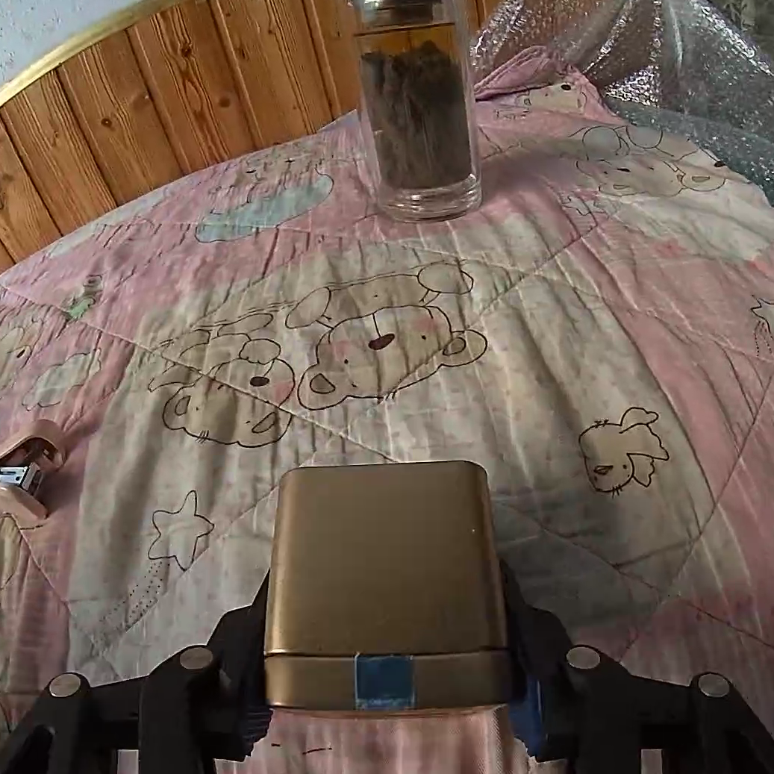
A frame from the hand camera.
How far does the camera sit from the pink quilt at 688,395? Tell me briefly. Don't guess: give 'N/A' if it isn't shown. That's 146 millimetres.
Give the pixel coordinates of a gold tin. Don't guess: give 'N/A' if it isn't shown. 386,581
